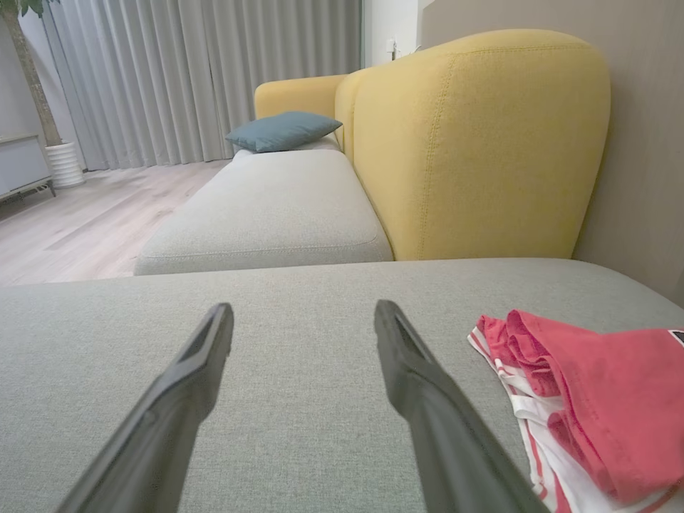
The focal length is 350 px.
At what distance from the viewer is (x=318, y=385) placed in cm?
30.3

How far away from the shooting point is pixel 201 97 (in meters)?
3.48

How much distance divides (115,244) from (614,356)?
6.281 feet

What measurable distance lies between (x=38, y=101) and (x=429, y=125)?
11.826 feet

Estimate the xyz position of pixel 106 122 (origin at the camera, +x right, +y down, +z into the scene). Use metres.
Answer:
(-2.459, -1.412, 3.481)

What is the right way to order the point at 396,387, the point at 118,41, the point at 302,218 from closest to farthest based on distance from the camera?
the point at 396,387, the point at 302,218, the point at 118,41

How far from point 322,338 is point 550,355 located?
7.67 inches

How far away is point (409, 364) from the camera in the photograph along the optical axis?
0.272 ft

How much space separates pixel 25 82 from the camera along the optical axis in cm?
277.5

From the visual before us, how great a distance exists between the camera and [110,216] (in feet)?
6.88

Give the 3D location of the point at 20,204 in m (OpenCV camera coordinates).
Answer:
(-2.540, -0.425, 2.483)

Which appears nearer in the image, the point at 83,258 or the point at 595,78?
the point at 595,78

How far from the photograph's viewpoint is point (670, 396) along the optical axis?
0.846ft

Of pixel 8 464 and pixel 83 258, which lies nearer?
pixel 8 464

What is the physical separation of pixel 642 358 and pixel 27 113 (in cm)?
411.4

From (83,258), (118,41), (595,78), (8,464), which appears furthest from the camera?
(118,41)

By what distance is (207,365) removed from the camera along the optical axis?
7.8cm

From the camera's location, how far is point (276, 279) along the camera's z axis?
1.620 feet

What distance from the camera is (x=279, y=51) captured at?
3.40 m

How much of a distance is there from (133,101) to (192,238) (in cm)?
358.1

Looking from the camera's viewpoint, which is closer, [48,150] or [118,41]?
[48,150]

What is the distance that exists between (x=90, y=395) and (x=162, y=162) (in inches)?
156.92

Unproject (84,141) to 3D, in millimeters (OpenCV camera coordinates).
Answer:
(-2760, -1253, 3526)
